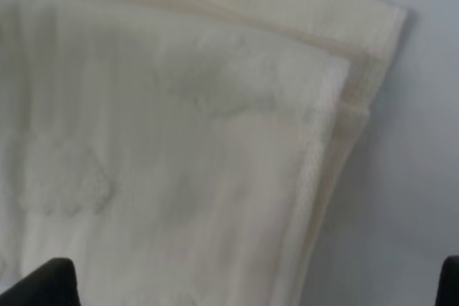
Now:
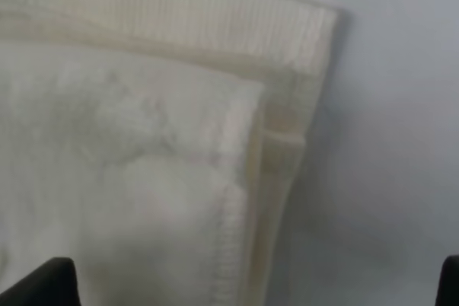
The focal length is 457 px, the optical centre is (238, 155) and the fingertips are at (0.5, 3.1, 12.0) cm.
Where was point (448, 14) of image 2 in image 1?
out of view
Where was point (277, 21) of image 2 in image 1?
[360, 14]
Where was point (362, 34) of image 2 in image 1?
[425, 30]
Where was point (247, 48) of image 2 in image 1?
[334, 33]
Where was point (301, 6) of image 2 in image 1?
[380, 4]
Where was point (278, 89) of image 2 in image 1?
[355, 68]
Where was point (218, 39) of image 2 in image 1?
[313, 25]
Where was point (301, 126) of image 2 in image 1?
[366, 101]
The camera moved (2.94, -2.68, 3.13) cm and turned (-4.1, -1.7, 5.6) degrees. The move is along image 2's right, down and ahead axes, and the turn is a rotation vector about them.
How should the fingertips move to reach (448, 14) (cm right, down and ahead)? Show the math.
In image 1: out of view, so can't triangulate
Estimated depth ≈ 10.5 cm
Right of the camera = (x − centre x) × depth / focal length = (448 − 238) × 10.5 / 457 = 4.8 cm
Down from the camera = (y − centre y) × depth / focal length = (14 − 155) × 10.5 / 457 = -3.2 cm
Offset = (right, down, depth) − fingertips = (4.8, -3.2, 10.5) − (0.5, 3.1, 12.0) = (4.3, -6.3, -1.5) cm
If I closed now, would that point be between the fingertips? no
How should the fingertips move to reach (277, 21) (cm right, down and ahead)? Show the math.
In image 1: (360, 14)
Lens distortion: small
Corrected for the turn = (360, 14) rotated by (4.1, 1.7, -5.6) degrees = (362, -36)
Shift in x = 362 − 277 = 85 px
Pixels from centre = 362 − 238 = 124 px
Depth = (focal length × move right − pixels from centre × move ahead) / shift = (457 × 2.94 − 124 × 3.13) / 85 = (1343.58 − 388.12) / 85 = 955.46 / 85 = 11.2 cm
Right of the camera = (x − centre x) × depth / focal length = (277 − 238) × 11.2 / 457 = 1.0 cm
Down from the camera = (y − centre y) × depth / focal length = (21 − 155) × 11.2 / 457 = -3.3 cm
Offset = (right, down, depth) − fingertips = (1.0, -3.3, 11.2) − (0.5, 3.1, 12.0) = (0.5, -6.4, -0.8) cm
If I closed now, would that point be between the fingertips? no
